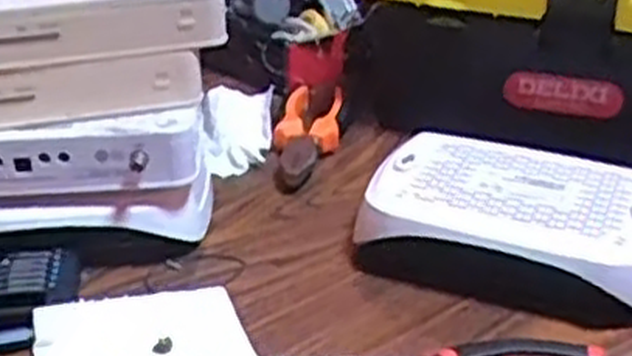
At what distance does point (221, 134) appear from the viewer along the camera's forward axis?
665 mm

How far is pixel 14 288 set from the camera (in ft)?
1.637

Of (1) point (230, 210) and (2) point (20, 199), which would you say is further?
(1) point (230, 210)

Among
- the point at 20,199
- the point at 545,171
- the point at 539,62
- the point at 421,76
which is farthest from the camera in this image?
the point at 421,76

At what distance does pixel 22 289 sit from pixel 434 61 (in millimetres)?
347

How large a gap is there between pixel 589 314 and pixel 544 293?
25 mm

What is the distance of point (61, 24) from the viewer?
19.73 inches

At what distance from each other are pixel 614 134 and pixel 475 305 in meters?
0.232

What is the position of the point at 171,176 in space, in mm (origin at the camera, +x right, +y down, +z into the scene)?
(-79, -1, 517)

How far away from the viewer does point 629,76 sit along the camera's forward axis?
0.606 metres

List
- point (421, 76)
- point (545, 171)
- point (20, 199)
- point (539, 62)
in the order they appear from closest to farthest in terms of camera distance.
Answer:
point (20, 199) → point (545, 171) → point (539, 62) → point (421, 76)

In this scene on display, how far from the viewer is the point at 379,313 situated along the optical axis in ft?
1.650

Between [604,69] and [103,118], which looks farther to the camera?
[604,69]

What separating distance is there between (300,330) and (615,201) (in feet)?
0.627

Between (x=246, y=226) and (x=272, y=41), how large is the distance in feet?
0.687

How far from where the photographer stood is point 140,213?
0.521 metres

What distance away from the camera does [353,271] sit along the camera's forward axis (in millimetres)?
537

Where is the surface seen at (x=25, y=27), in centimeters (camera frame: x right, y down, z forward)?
(-15.1, -7.8, 49.2)

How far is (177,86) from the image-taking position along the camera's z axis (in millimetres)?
535

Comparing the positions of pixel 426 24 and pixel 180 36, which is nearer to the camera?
pixel 180 36

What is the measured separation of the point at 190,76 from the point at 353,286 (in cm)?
14.8

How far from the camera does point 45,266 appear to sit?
20.21 inches

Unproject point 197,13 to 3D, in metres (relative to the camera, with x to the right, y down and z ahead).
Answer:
(-0.066, -0.092, 0.529)
